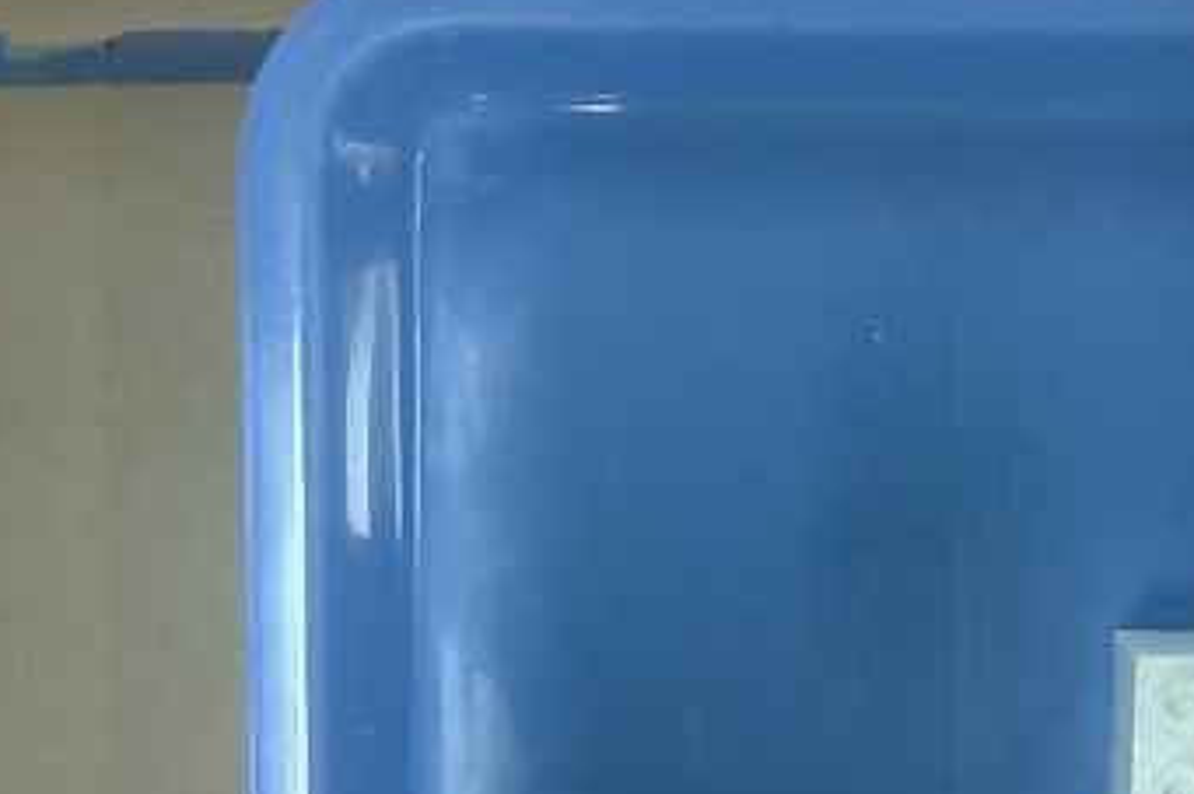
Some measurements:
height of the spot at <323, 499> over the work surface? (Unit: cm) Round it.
3
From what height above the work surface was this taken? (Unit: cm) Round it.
30
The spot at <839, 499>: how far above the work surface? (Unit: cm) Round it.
0
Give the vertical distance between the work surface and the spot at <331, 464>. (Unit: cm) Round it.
2
